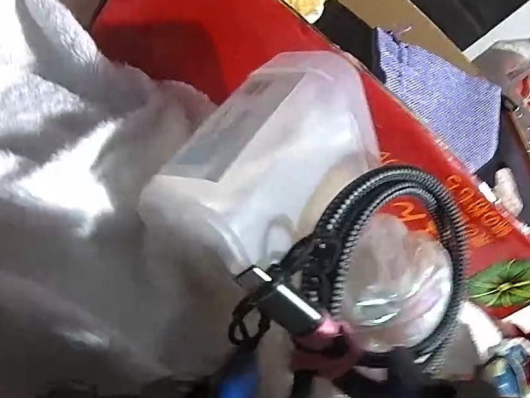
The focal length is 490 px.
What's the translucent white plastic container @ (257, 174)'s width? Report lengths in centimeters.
5 centimeters
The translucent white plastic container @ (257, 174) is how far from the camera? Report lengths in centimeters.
14 centimeters
